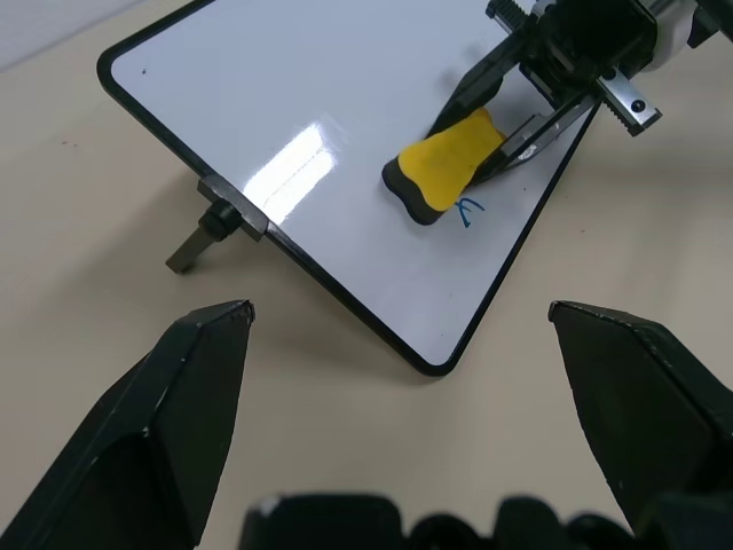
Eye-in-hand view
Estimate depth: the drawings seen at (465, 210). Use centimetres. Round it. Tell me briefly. The distance from the camera to the drawings seen at (465, 210) is 24 centimetres.
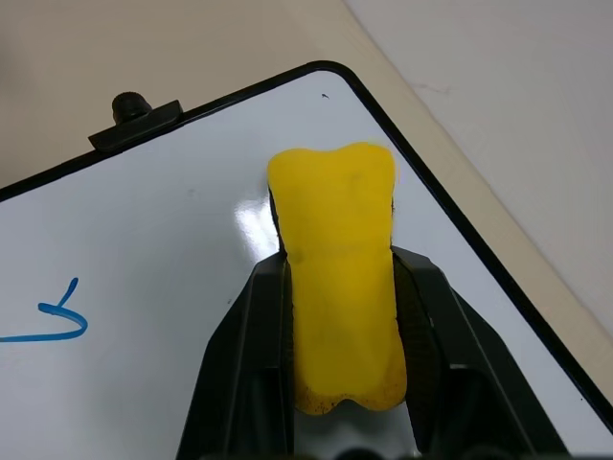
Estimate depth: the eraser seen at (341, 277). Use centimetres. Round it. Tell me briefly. The distance from the camera to the eraser seen at (341, 277) is 9 centimetres.
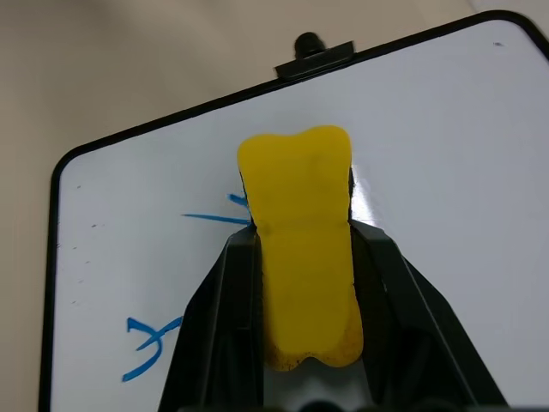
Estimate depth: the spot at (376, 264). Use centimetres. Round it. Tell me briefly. The distance from the camera to the spot at (376, 264) is 7 centimetres.
